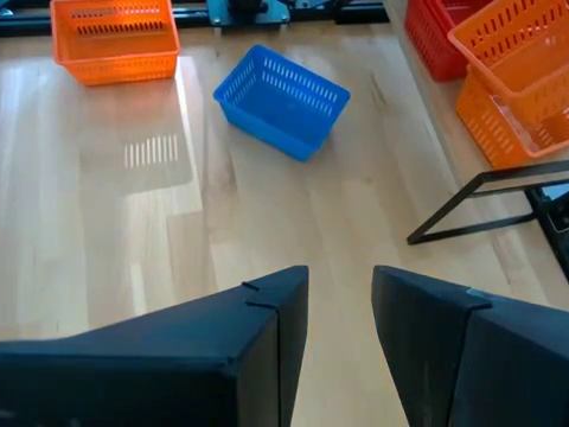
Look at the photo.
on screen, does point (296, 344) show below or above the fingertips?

below

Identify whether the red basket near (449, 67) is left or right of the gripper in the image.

right

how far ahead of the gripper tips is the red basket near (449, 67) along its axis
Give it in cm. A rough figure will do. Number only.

36

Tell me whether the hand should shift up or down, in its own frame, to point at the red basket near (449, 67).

up

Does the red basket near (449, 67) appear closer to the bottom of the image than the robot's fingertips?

no

